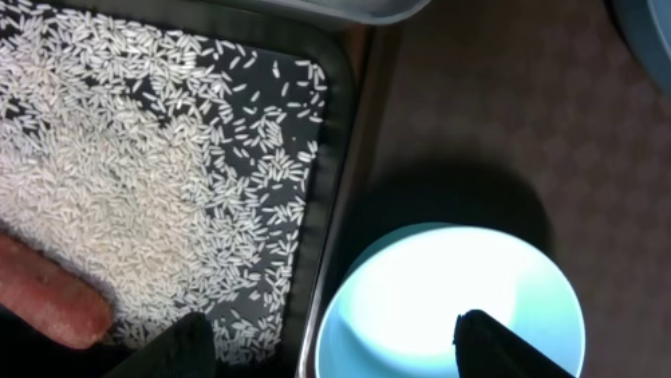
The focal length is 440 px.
measured depth of the spot at pixel (494,14): 20.7 cm
depth to the black tray near (261,99): 20.9 cm
distance from camera to the carrot near (8,288): 19.6 cm
camera depth of the pale blue bowl near (449,300): 23.3 cm
the spot at pixel (67,317) distance from viewpoint: 20.0 cm
